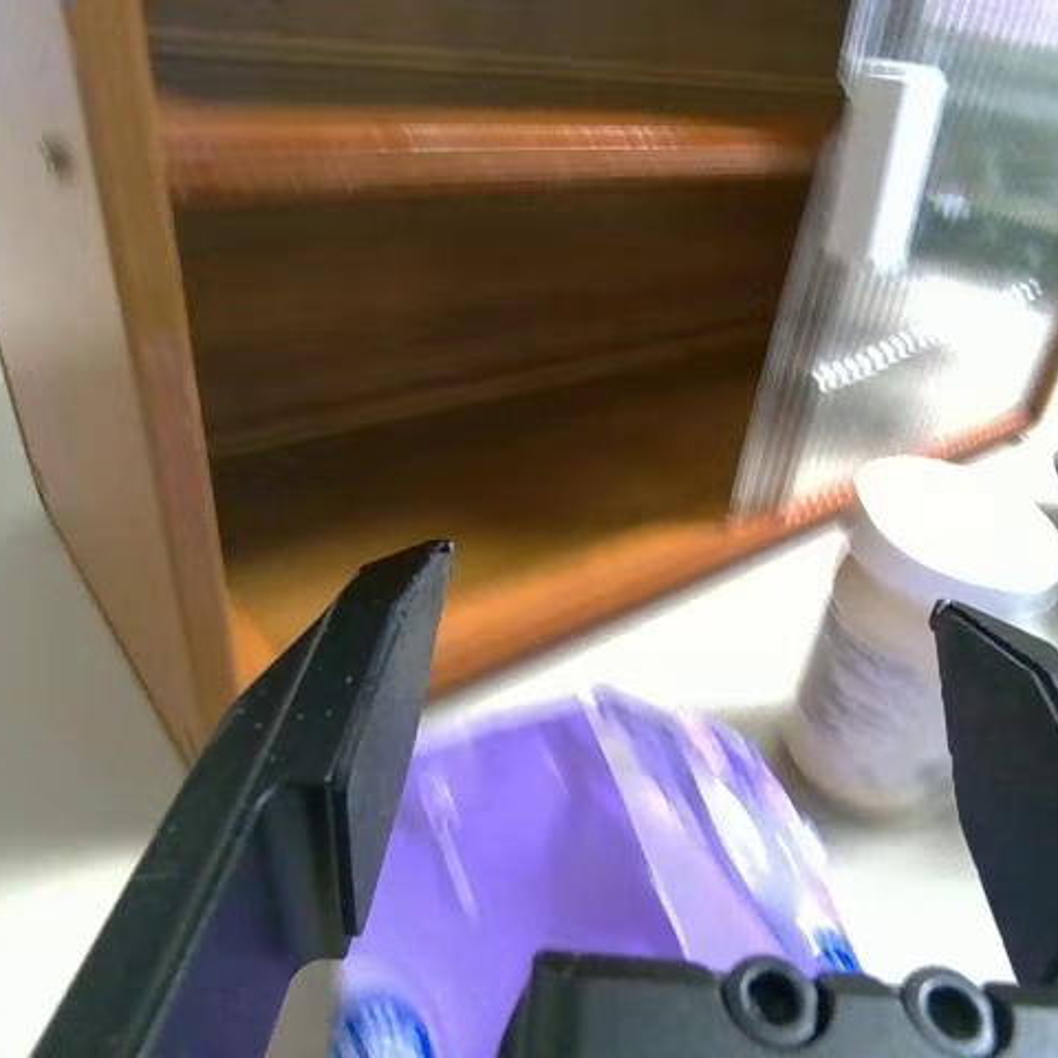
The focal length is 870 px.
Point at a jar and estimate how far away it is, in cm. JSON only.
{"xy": [937, 534], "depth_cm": 22.7}
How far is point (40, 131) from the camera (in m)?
0.15
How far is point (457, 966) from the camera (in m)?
0.15
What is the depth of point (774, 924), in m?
0.17
